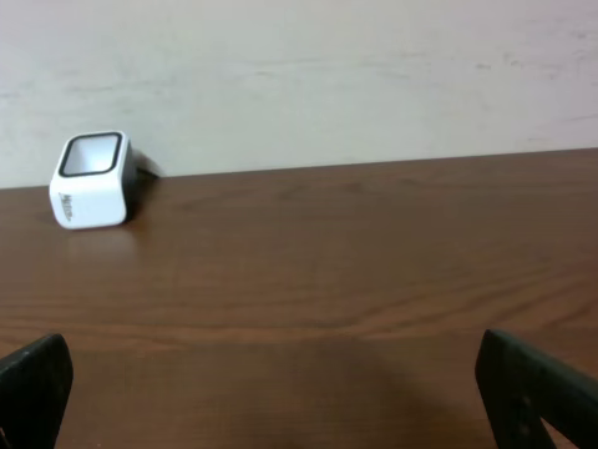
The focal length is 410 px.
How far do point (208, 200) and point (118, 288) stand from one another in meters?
0.192

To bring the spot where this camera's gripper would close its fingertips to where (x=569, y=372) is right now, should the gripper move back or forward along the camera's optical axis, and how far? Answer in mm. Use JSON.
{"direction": "back", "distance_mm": 18}

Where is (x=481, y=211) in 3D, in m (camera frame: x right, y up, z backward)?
(0.215, 0.016, -0.495)

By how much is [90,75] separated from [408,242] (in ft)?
1.551

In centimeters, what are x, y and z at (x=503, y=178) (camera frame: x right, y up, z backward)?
(27.7, 6.2, -57.0)

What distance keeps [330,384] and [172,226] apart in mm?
289

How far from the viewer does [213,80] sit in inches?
21.77

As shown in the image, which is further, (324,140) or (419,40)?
(324,140)

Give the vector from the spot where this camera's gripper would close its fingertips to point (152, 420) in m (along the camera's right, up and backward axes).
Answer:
(-0.092, -0.099, -0.171)

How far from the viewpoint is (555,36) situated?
56.3 centimetres

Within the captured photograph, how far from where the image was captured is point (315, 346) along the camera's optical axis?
1.052ft

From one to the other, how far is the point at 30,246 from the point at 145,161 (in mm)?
208

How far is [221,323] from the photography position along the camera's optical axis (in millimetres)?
344

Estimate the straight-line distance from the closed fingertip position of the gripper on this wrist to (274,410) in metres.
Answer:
0.200

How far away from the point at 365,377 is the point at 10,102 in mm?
596

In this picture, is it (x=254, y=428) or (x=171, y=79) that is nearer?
(x=254, y=428)

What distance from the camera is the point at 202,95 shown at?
1.845ft

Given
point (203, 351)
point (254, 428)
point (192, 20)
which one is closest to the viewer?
point (254, 428)

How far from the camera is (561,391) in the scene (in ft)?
0.243

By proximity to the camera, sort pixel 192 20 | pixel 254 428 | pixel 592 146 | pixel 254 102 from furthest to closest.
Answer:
pixel 592 146, pixel 254 102, pixel 192 20, pixel 254 428

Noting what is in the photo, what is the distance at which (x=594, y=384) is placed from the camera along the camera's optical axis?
0.240ft

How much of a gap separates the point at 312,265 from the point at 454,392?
0.175 meters

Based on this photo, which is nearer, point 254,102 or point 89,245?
point 89,245

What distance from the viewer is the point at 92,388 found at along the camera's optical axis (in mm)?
288

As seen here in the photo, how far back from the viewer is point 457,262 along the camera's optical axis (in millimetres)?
411

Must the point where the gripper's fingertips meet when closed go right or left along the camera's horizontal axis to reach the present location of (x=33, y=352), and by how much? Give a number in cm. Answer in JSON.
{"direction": "left", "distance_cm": 4.7}

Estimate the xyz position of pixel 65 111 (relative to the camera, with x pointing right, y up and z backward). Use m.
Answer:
(-0.338, 0.163, -0.556)
